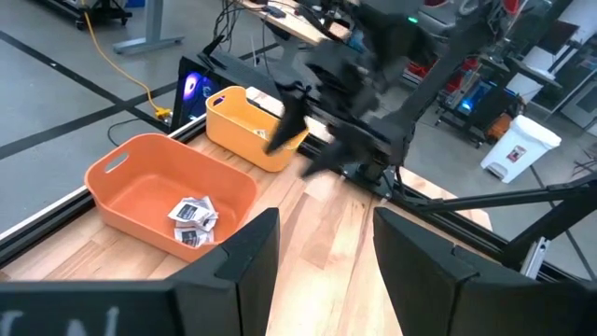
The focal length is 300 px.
Prompt: Need depth of the orange bin @ (191, 213) from the camera. Give it in centimeters. Roughly is fine. Spell it out.
Response: forty-five centimetres

Prompt: checking depth order, point (160, 218) or point (375, 80) nearer the camera?
Response: point (375, 80)

Prompt: is point (69, 181) closer than 300 centimetres to the camera
(yes/no)
Response: yes

